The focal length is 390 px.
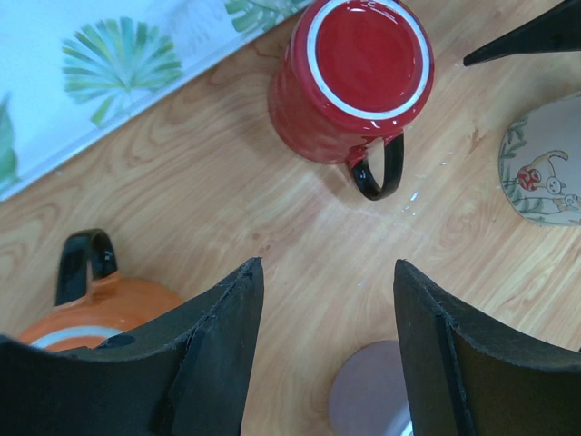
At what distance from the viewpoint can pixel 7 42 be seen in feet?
0.821

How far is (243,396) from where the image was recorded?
0.119 meters

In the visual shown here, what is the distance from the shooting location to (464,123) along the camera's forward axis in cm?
31.0

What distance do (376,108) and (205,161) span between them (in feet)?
0.414

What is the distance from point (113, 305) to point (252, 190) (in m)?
0.119

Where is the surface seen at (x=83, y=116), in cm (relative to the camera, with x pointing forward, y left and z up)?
(25.7, 12.7, 6.3)

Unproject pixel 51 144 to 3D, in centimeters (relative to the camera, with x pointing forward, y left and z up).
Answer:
(25.4, 14.5, 4.4)

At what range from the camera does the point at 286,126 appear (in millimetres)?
253

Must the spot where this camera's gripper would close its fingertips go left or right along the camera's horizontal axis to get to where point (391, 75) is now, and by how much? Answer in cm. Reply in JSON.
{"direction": "right", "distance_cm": 3.9}

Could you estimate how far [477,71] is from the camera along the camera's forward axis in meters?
0.313

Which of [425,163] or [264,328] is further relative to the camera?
[425,163]

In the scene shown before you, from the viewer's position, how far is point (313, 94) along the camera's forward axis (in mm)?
199

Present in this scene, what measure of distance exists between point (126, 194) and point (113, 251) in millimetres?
38

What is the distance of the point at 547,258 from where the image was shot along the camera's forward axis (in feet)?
1.052

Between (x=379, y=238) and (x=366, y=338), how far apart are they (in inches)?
2.98

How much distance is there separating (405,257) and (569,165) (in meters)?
0.130

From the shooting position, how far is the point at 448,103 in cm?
30.8

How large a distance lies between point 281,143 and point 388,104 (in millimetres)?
99

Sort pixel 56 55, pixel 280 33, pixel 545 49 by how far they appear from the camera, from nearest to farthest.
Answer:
pixel 545 49, pixel 56 55, pixel 280 33

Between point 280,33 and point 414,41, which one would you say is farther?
point 280,33

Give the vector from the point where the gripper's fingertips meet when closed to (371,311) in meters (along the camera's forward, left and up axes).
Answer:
(0.143, -0.047, -0.051)

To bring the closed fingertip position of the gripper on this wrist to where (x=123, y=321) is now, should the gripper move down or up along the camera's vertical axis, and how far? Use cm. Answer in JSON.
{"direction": "down", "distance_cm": 2.8}

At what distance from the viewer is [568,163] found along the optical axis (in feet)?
0.805

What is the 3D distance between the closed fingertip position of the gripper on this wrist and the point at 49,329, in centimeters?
12.4

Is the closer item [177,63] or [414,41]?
[414,41]

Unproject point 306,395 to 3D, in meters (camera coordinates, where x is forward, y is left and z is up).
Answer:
(0.281, -0.012, -0.128)

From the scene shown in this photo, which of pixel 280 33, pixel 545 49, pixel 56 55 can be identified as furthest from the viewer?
pixel 280 33
